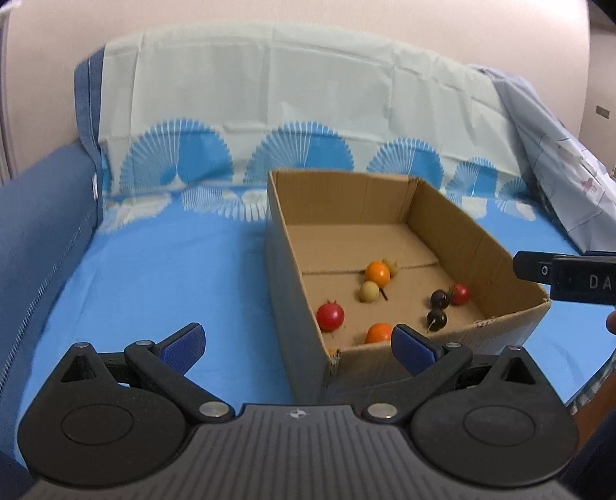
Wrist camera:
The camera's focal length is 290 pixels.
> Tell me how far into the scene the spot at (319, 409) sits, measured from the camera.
It's roughly 6.1 cm from the lens.
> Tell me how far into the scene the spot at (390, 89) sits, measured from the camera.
It's roughly 63.5 cm from the lens.
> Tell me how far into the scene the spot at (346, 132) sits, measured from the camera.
It's roughly 65.9 cm from the lens.
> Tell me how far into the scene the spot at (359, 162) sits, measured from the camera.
It's roughly 70.0 cm from the lens.
